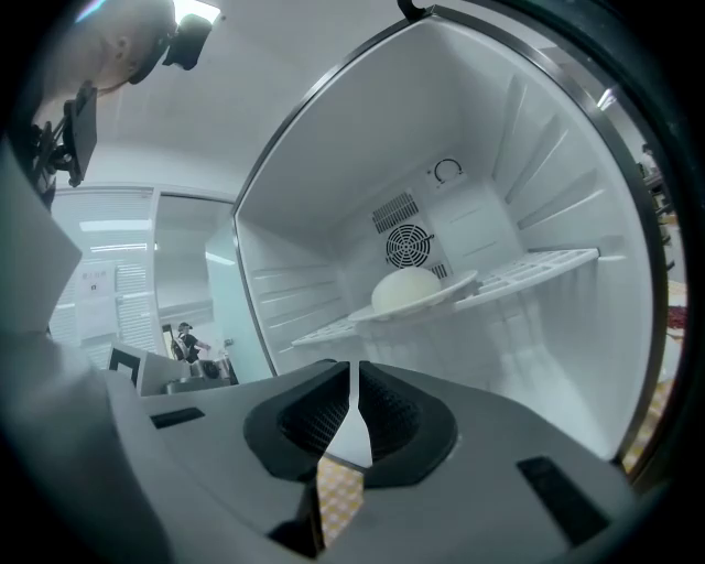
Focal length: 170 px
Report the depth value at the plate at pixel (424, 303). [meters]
approx. 0.123 m

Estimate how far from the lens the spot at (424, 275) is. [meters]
approx. 0.173 m

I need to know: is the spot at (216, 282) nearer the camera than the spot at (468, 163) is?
nope

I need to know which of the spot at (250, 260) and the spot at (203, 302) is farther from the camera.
the spot at (203, 302)

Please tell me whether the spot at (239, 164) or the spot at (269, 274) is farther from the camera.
the spot at (239, 164)

